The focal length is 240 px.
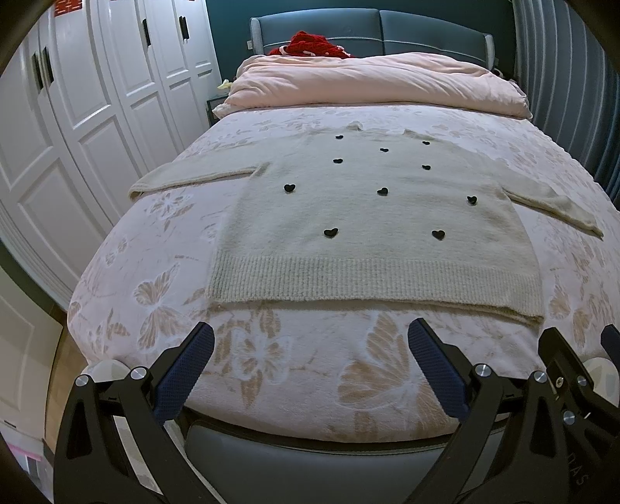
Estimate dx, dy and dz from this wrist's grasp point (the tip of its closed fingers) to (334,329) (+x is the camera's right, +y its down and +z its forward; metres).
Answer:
(0.025, 0.045, 0.109)

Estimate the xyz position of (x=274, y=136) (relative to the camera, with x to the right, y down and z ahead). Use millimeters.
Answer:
(-102, -332, 620)

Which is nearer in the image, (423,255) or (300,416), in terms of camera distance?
(300,416)

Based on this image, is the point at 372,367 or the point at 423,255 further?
the point at 423,255

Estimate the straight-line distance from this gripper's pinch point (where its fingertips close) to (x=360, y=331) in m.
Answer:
0.13

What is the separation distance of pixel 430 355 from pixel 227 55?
2.39m

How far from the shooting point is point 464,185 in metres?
0.38

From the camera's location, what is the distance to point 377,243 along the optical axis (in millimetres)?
304

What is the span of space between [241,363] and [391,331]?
0.528ft

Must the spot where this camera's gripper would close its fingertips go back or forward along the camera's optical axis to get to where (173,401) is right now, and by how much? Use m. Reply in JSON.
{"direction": "back", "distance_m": 0.065}

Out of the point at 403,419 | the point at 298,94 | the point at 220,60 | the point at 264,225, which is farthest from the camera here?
the point at 220,60

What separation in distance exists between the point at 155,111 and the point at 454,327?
1647 mm

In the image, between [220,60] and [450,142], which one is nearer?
[450,142]

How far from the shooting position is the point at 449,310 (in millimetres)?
233

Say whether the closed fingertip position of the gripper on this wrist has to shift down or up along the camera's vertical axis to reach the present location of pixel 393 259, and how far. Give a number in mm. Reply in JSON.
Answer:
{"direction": "up", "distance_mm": 26}

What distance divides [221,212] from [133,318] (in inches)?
9.18

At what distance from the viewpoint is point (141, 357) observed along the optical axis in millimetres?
225

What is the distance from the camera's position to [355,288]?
269 millimetres

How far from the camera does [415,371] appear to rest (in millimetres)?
200

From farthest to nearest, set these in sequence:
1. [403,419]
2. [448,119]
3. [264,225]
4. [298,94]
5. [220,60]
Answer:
[220,60], [298,94], [448,119], [264,225], [403,419]

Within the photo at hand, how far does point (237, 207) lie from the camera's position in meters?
0.40

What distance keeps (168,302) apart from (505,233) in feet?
1.67

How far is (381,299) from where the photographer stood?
0.826 ft

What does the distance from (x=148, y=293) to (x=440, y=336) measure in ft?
1.25

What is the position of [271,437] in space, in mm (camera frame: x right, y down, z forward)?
(-41, 196, 195)

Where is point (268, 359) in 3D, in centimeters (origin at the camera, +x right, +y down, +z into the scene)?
(-4.2, 10.9, 22.6)

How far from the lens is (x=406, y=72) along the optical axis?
80.2 centimetres
